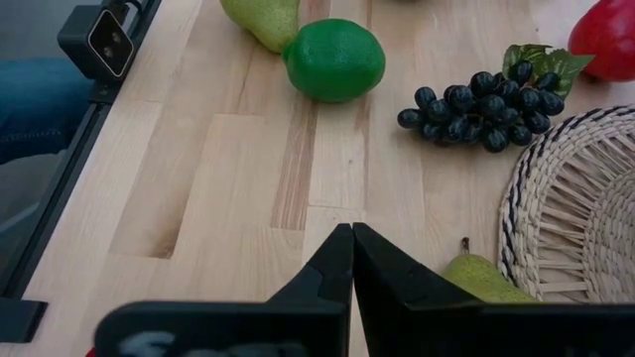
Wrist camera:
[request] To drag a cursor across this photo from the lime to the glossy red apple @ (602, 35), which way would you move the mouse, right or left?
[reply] Right.
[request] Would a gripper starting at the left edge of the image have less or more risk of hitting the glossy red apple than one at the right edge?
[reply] Less.
